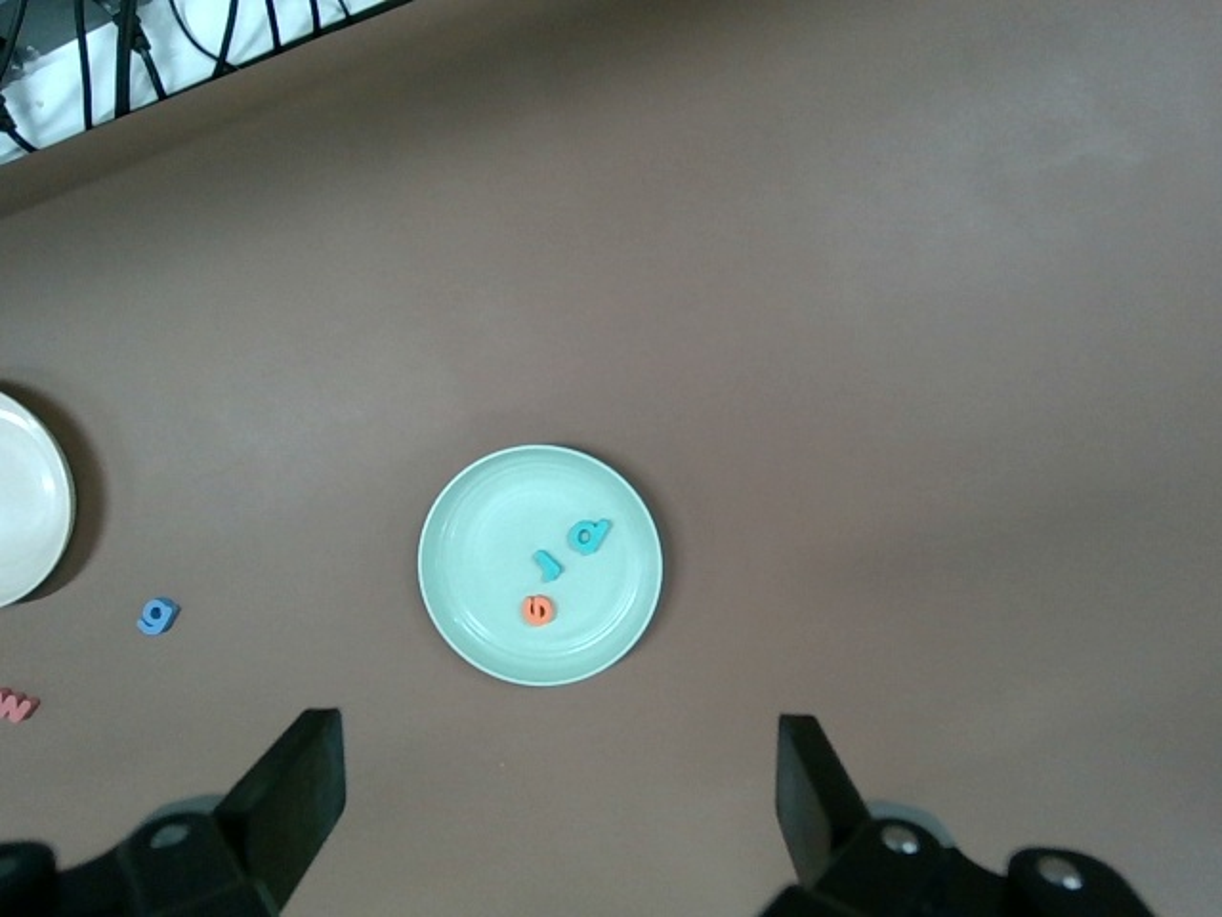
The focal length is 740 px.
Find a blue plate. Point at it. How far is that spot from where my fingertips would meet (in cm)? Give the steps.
Where the fingertips would meet: at (566, 730), depth ≈ 16.4 cm
Blue plate: at (516, 505), depth ≈ 61.2 cm
Forward = object depth - fingertip depth = 61.2 - 16.4 = 44.8 cm
Right of the fingertips ≈ -7.1 cm
Down from the fingertips ≈ -2.4 cm
Total distance = √(forward² + right² + down²) = √(44.8² + (-7.1)² + (-2.4)²) = 45.4 cm
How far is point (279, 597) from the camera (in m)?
0.64
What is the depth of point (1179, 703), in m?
0.60
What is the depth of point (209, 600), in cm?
64.3
